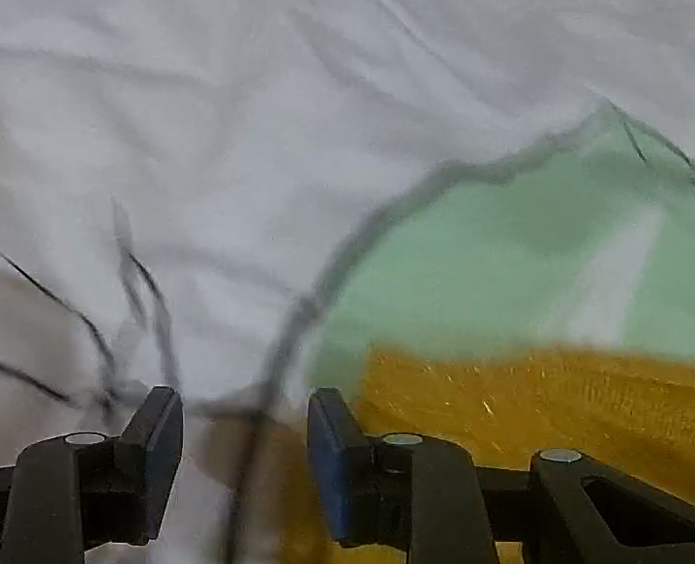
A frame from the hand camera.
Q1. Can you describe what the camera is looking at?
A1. The camera looks at a wrinkled whitish cloth with thin dark lines and a pale green area across it. A mustard-yellow fabric lies at the lower right. Black gripper parts show along the bottom edge.

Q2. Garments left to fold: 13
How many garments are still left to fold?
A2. 13 garments

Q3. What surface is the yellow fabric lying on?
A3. It is lying on a wrinkled, whitish patterned cloth that looks like a bed sheet.

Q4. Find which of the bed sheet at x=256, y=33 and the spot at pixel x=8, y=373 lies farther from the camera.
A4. the bed sheet at x=256, y=33

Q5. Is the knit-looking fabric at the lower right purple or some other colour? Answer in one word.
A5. Mustard

